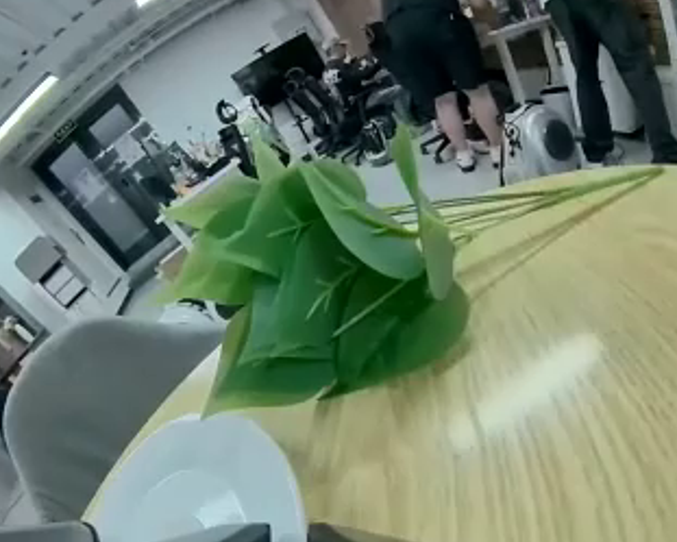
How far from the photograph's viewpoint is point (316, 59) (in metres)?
4.47

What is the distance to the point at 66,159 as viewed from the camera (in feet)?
12.36

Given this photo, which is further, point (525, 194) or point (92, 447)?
point (92, 447)

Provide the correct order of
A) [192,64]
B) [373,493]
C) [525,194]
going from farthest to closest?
[192,64], [525,194], [373,493]

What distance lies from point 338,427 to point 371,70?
392.7cm

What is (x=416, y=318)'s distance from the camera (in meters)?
0.15

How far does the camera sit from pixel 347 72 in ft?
10.59

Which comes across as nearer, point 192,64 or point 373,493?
point 373,493

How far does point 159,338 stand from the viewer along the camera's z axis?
443 mm

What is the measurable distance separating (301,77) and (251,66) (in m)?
1.63

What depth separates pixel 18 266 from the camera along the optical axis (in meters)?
2.21

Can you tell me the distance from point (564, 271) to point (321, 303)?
4.74 inches

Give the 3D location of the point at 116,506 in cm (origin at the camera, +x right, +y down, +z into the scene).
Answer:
(-11.1, 11.3, 11.1)

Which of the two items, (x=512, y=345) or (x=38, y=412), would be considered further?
(x=38, y=412)

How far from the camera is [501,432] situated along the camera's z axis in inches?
4.01

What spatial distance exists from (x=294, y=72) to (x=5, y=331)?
12.099ft

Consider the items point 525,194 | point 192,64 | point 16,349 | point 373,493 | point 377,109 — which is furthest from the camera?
point 192,64

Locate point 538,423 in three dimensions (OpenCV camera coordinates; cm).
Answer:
(7.2, 4.9, 9.9)

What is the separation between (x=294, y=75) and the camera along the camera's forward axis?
3162mm

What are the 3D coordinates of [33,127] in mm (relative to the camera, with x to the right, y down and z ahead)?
(-3618, -2070, 3072)

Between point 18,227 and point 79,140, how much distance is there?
160.0 cm

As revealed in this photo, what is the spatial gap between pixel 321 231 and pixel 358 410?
0.266 ft

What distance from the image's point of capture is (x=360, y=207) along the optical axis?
0.460 ft
